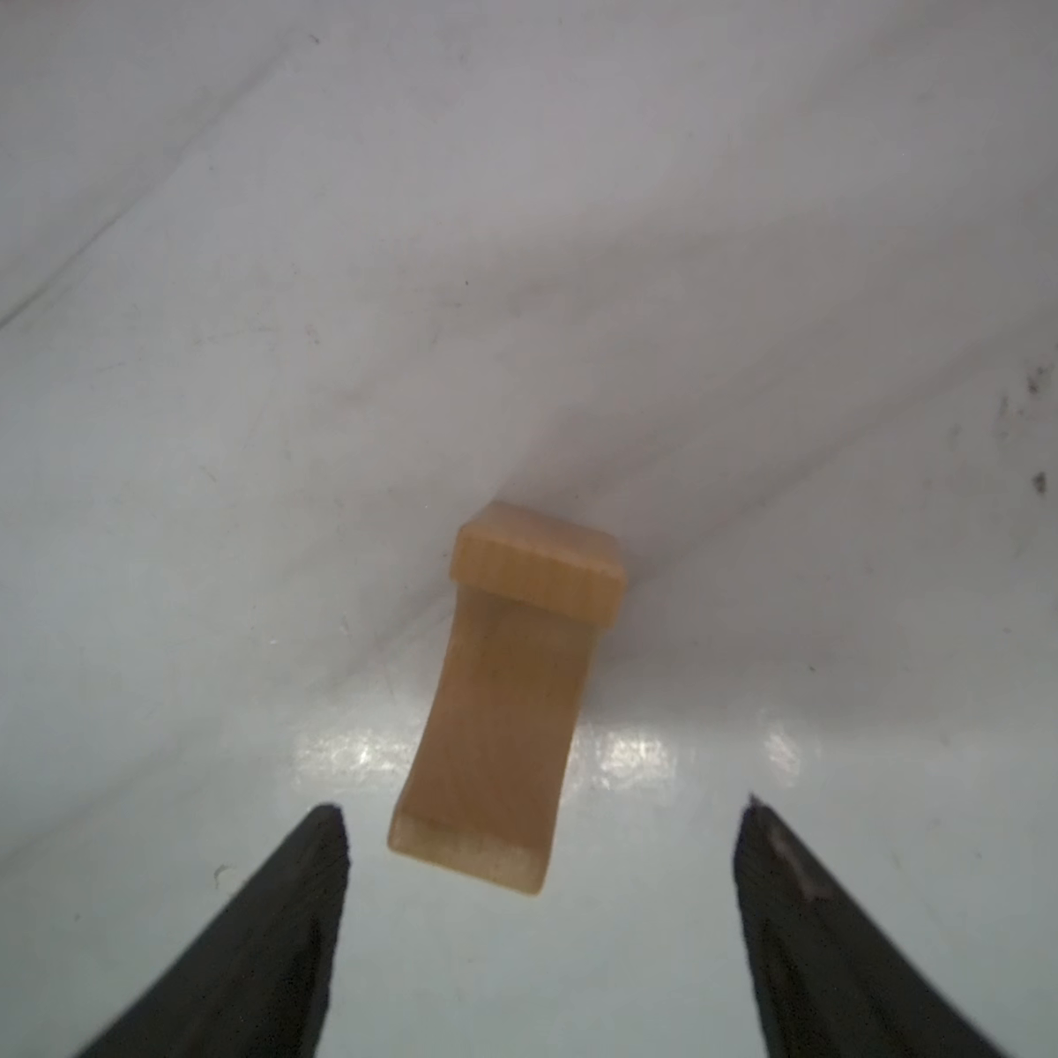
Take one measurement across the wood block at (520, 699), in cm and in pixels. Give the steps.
Physical size ≈ 2.9 cm
Endpoints: (440, 678), (577, 715)
Size in pixels = √((577 − 440)² + (715 − 678)²) = 142 px
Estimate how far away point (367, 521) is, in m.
0.132
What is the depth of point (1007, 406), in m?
0.117
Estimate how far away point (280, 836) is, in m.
0.143
